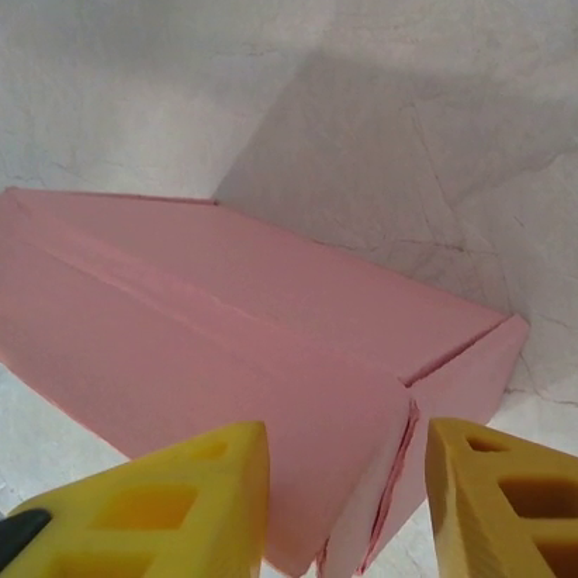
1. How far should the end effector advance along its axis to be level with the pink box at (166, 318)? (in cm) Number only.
4.2
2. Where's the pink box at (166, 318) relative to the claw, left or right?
left
